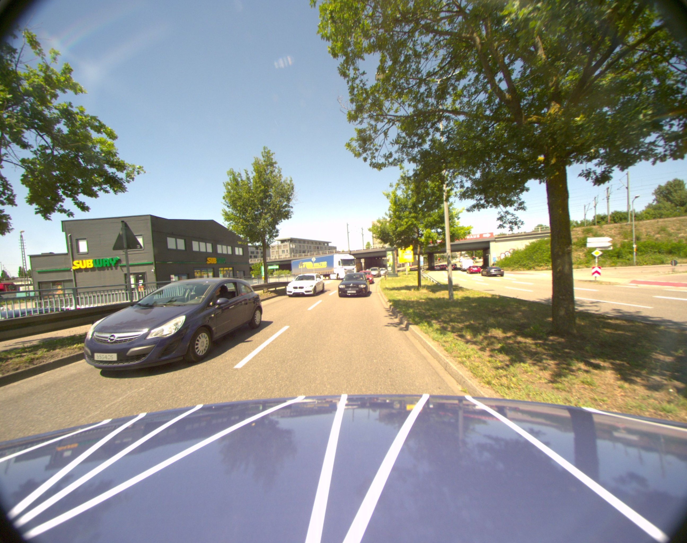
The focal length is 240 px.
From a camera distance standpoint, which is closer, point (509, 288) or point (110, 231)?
point (509, 288)

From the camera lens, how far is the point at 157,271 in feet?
66.3

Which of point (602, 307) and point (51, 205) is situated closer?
point (51, 205)

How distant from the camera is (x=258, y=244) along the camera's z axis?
15762mm

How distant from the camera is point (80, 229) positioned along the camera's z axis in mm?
19960

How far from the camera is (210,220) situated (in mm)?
27864

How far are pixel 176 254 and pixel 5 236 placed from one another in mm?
19282

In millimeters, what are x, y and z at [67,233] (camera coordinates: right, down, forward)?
(-22900, -3364, 19930)

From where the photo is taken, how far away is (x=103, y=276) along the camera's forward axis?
2009 cm

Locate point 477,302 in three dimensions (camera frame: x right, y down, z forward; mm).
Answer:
(5524, 1163, 10055)

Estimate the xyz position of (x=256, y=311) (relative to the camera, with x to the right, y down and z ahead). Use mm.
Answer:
(-2502, 1057, 6840)

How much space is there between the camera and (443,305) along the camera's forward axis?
379 inches

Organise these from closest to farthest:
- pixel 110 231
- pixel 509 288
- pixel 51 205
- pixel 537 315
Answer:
pixel 51 205 < pixel 537 315 < pixel 509 288 < pixel 110 231

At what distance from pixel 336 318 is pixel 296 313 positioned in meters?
2.12

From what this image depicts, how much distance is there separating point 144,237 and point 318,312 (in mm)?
18831

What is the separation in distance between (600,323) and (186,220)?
29380mm

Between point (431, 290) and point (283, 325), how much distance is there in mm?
11239

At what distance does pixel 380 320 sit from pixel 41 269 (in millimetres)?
29455

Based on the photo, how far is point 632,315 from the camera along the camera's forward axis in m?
7.71

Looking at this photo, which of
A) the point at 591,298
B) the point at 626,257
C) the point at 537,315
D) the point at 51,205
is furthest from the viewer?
the point at 626,257

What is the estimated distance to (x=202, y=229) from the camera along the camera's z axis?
26468mm

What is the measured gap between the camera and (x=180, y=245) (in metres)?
23.2

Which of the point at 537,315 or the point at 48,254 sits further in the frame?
the point at 48,254
